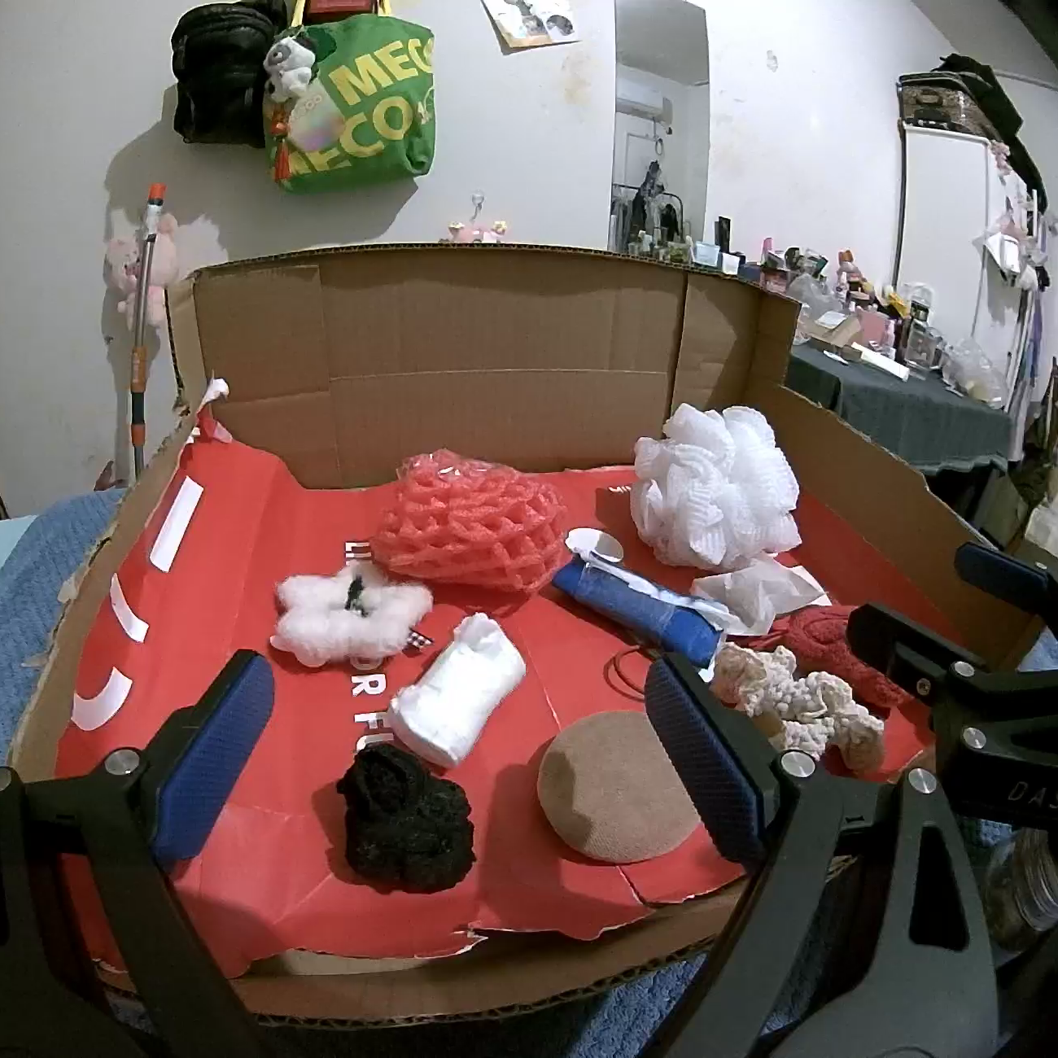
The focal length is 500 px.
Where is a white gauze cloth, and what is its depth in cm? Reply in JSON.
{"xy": [440, 714], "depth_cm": 14.3}
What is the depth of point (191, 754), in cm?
7.0
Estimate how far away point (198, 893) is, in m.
0.097
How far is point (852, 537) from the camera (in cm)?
22.4
